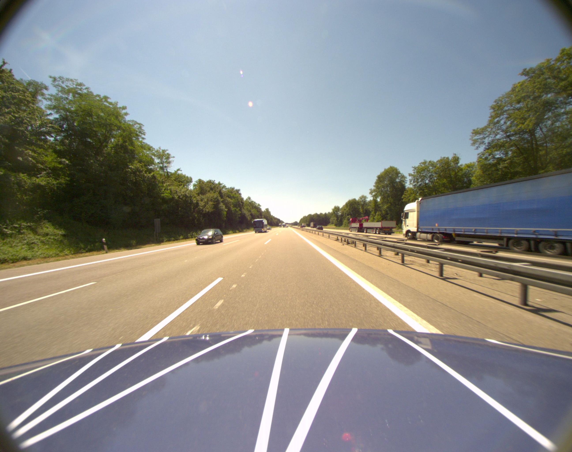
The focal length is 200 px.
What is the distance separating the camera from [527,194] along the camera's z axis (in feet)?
33.8

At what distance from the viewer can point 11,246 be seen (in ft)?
39.7

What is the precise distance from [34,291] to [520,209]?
20.5m

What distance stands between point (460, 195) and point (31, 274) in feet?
79.3

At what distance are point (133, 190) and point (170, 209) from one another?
820 cm

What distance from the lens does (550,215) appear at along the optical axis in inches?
371

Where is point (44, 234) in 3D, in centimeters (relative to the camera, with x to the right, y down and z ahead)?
(-1735, 48, 1436)

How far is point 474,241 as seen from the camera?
536 inches

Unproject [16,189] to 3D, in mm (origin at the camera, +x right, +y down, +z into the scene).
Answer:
(-21882, -3099, 16232)

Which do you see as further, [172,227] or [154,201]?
[172,227]

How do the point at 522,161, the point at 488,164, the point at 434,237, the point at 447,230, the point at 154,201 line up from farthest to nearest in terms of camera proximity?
the point at 488,164, the point at 522,161, the point at 154,201, the point at 434,237, the point at 447,230

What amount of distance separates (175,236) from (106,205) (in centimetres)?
889

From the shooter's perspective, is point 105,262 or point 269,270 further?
point 105,262

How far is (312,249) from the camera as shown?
44.5 ft

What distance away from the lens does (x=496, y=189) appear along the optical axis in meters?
11.8

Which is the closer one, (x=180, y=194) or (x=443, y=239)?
(x=443, y=239)

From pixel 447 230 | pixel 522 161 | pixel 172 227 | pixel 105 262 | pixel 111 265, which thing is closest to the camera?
pixel 111 265

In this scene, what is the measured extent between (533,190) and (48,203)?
3459 centimetres

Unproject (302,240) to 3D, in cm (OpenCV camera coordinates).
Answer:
(162, 131, 2062)

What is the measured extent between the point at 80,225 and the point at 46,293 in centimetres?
1641

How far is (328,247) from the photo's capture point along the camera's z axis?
14.5 meters

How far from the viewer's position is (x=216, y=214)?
4808 cm

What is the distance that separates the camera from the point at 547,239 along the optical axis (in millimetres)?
9488
